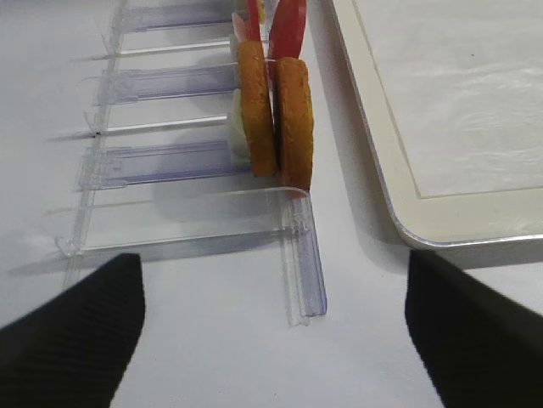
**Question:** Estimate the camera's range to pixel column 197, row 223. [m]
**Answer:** 0.321

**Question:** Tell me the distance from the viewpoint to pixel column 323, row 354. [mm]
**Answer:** 265

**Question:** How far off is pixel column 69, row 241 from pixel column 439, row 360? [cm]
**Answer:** 29.0

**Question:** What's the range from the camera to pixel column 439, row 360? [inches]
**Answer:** 4.0

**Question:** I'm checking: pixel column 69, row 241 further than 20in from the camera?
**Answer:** No

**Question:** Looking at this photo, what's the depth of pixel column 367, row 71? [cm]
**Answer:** 40.3

